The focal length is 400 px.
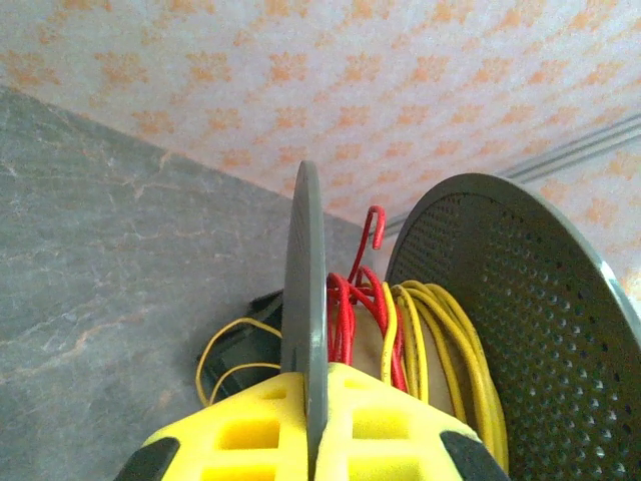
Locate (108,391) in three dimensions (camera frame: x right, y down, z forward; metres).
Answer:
(-0.217, 0.157, 0.408)

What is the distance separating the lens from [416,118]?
0.621m

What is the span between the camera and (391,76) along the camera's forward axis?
0.523m

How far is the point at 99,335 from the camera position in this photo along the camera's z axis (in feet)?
1.379

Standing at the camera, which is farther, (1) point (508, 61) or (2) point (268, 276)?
(2) point (268, 276)

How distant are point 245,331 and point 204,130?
29.0 centimetres

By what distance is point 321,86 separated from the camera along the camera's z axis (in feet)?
1.708

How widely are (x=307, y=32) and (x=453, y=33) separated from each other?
17.8 cm

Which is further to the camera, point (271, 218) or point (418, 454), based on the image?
point (271, 218)

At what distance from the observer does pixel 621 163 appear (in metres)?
0.729

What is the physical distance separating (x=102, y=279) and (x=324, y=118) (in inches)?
14.46

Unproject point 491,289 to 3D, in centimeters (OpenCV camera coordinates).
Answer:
(6.5, 1.8, 14.6)

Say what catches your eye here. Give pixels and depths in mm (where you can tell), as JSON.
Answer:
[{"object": "spool", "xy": [531, 301]}, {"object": "table", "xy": [101, 250], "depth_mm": 453}, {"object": "cables", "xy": [441, 340]}]

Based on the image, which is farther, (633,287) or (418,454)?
(633,287)

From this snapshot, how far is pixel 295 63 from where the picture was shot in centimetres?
47.7

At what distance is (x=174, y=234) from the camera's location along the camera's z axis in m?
0.539

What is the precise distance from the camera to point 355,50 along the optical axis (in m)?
0.473

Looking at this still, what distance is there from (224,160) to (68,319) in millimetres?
335
